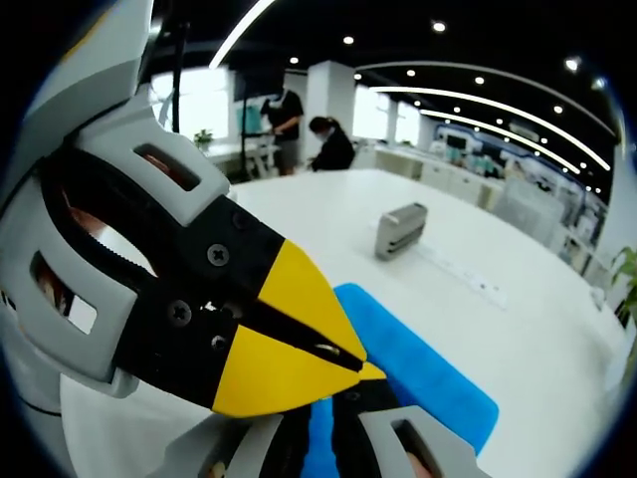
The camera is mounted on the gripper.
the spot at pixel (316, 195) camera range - 548 millimetres
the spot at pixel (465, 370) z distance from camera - 150 millimetres
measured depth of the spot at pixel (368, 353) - 172 millimetres
